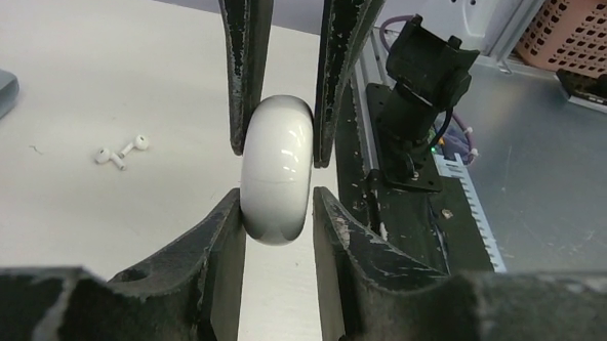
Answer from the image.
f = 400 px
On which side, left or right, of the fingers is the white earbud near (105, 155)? left
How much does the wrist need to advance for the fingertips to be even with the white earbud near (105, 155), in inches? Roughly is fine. approximately 6 inches
